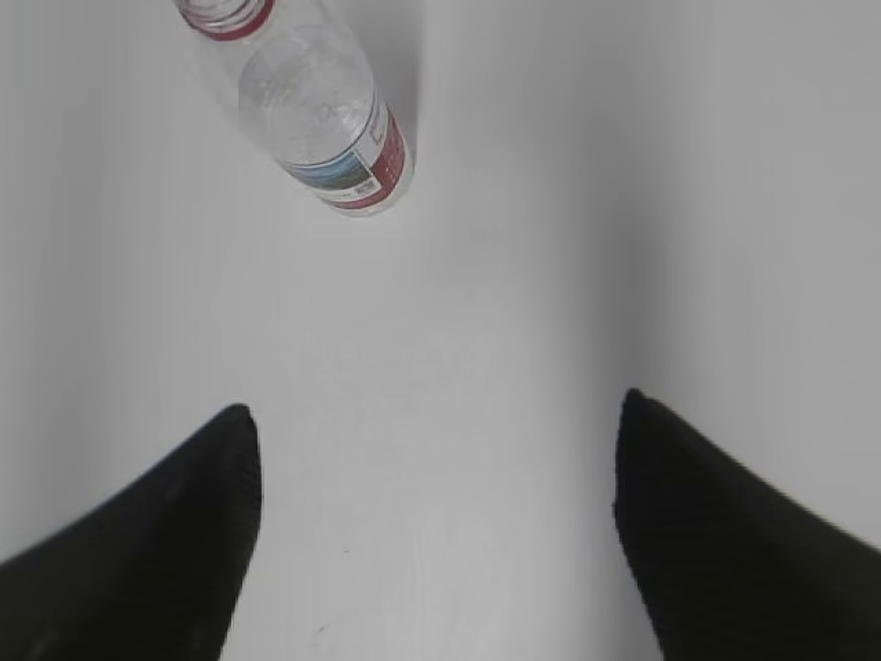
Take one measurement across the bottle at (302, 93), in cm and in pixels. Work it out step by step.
Actual size ≈ 5.9 cm
Edges: (239, 125), (366, 61)
Apparent size = √((366 - 239)² + (125 - 61)²) = 142 px
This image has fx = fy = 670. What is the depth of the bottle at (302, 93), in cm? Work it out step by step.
Depth = focal length · actual size / apparent size = 670 · 5.9 / 142 = 27.8 cm
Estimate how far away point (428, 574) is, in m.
0.403
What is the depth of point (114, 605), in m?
0.070
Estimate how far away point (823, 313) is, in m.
0.393
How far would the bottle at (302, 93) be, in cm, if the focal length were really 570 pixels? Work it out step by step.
Depth = focal length · actual size / apparent size = 570 · 5.9 / 142 = 23.7 cm
